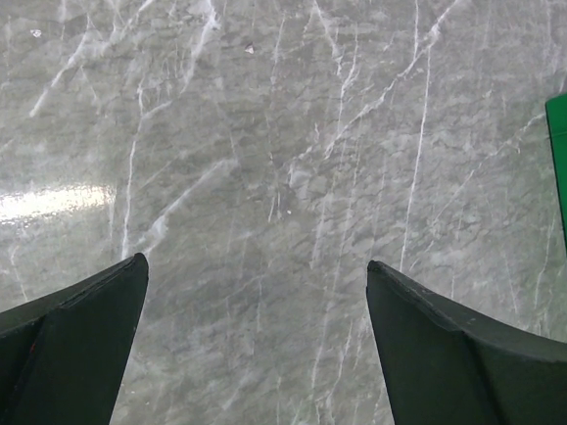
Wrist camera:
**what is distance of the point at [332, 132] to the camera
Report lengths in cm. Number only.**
39.4

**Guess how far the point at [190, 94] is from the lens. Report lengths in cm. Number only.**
34.1

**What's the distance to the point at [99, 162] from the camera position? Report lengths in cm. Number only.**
30.9

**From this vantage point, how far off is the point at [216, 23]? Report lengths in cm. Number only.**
35.4

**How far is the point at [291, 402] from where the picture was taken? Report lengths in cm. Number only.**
36.1

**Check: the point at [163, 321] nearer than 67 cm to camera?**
Yes.

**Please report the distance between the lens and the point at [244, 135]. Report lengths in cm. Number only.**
35.8

